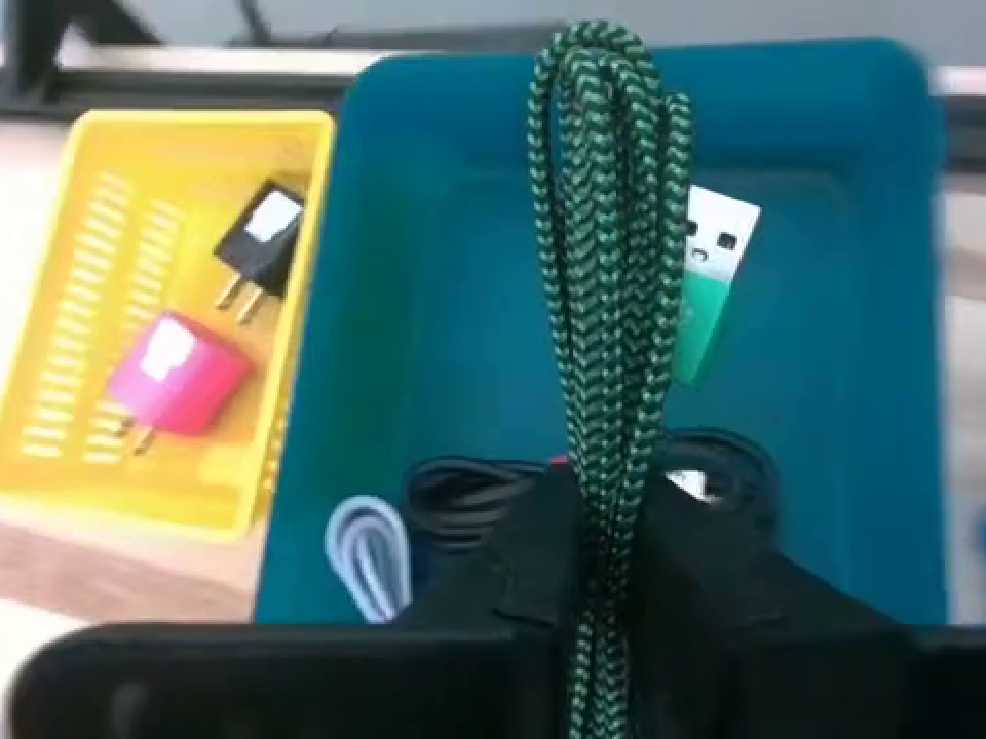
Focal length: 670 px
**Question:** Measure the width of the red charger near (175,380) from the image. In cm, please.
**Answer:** ~4 cm

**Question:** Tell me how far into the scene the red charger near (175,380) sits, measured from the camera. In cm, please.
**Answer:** ~26 cm

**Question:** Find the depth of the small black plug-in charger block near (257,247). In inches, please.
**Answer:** ~10 in

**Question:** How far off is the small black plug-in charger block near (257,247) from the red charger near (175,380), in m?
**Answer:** ~0.06 m

